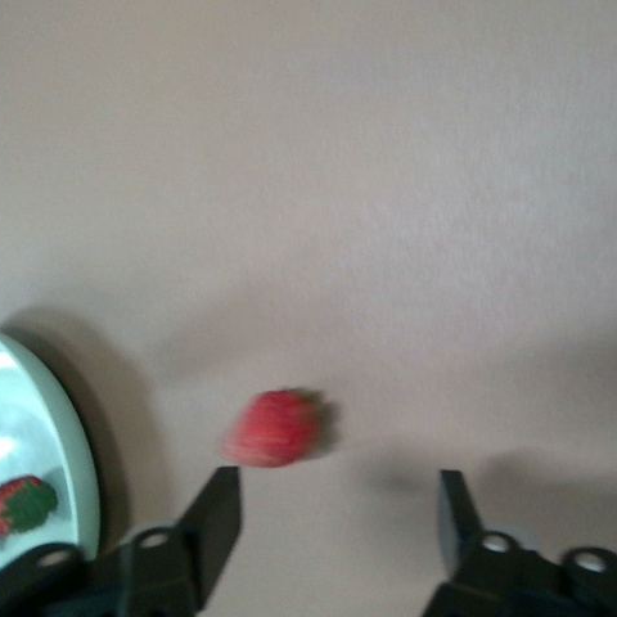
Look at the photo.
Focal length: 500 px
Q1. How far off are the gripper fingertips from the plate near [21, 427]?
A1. 0.243 meters.

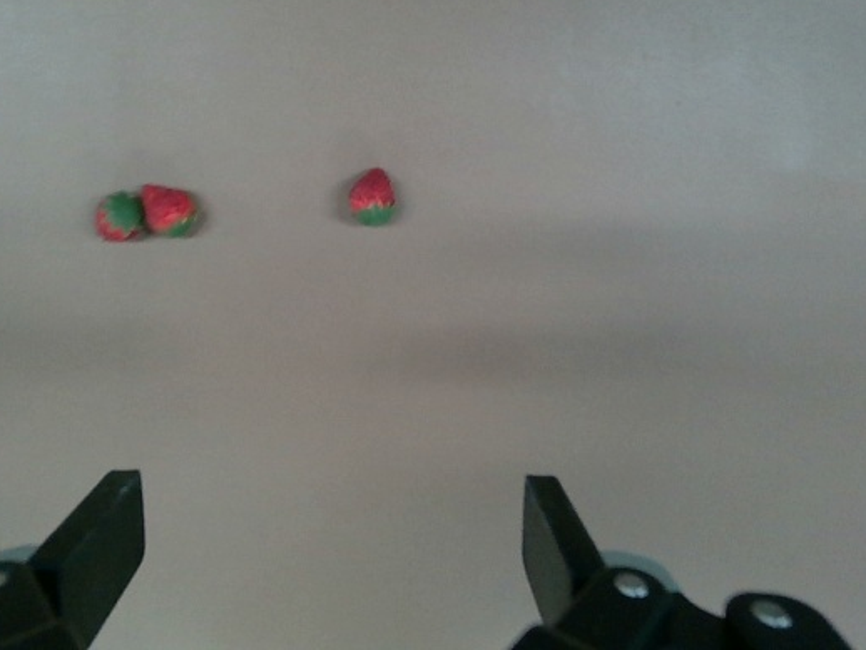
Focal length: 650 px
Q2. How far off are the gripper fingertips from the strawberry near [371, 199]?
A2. 0.282 meters.

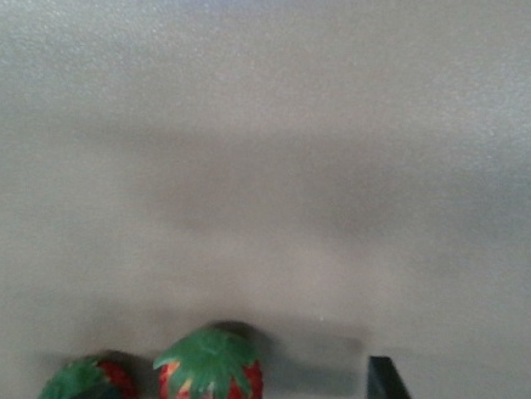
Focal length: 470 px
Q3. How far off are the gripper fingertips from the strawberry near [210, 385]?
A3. 0.035 meters.

